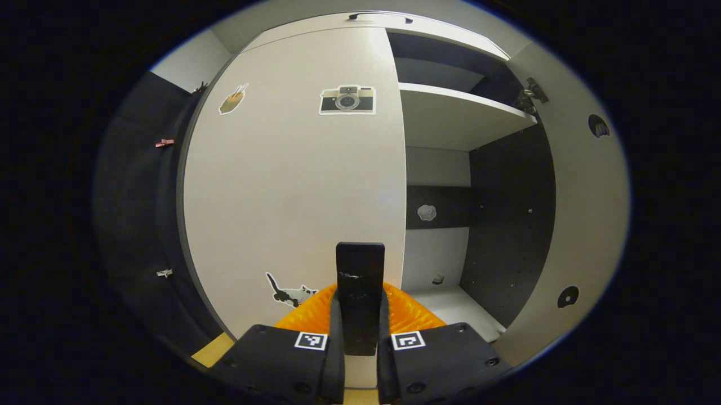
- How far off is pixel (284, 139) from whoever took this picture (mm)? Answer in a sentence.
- That's 138 mm.
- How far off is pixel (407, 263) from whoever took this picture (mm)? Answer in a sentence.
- That's 457 mm.
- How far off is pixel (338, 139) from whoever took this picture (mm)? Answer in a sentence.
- That's 137 mm.
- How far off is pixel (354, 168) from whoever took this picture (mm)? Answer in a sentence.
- That's 137 mm.
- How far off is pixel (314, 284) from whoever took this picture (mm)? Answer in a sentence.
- That's 144 mm.
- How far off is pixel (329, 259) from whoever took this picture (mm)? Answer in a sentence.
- That's 142 mm.
